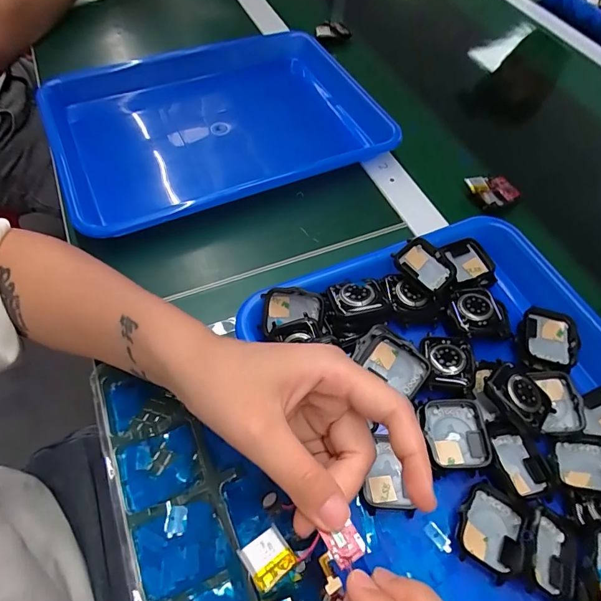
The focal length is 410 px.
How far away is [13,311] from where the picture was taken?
0.899 ft

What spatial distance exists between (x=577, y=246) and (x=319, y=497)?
2.064m

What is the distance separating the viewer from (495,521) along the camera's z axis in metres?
0.242

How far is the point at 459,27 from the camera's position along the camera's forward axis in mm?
1271

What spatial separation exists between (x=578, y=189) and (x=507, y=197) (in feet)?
5.338

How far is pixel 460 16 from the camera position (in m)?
1.239

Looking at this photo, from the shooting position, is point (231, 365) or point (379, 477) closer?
point (231, 365)

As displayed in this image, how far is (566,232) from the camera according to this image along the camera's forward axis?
180.9 centimetres

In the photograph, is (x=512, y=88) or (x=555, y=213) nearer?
(x=512, y=88)

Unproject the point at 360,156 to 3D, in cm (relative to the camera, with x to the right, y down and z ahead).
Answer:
(6.2, -14.8, 42.5)

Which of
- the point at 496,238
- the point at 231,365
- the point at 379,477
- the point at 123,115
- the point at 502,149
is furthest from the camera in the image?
the point at 502,149

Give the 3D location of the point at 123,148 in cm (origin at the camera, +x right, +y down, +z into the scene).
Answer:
(-25.2, -21.6, 58.5)

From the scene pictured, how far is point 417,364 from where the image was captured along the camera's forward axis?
0.269 meters

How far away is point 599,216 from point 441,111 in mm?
844

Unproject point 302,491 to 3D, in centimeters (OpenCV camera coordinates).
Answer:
(0.1, 7.9, 16.9)

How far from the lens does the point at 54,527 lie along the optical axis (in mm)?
367

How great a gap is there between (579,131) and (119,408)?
182.9 centimetres

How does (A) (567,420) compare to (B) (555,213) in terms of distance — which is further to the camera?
(B) (555,213)

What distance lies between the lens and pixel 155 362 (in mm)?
224

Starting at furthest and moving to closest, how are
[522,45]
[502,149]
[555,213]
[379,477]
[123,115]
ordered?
[555,213]
[502,149]
[522,45]
[123,115]
[379,477]

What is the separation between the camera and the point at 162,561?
0.235 m

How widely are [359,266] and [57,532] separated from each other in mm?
358

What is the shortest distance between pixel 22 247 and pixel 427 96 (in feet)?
4.975
